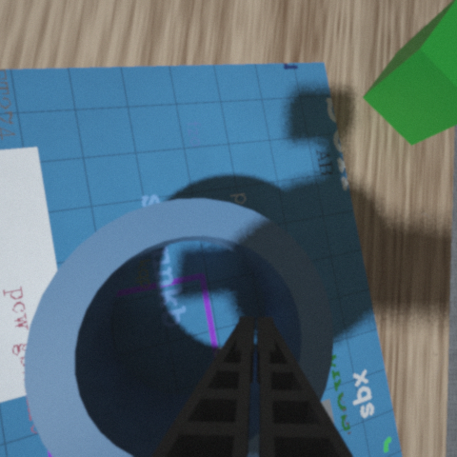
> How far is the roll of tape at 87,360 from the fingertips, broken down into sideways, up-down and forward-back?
left by 0.059 metres, down by 0.011 metres, back by 0.002 metres
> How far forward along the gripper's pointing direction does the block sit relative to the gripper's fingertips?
0.082 metres
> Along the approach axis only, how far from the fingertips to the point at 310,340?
0.008 metres
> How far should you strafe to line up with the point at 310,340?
right by 0.021 metres
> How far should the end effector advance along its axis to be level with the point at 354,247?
0.078 metres
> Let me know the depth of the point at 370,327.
0.169 metres
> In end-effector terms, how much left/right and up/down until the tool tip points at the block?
right by 0.091 metres, up by 0.088 metres
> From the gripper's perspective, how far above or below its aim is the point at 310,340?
down by 0.011 metres
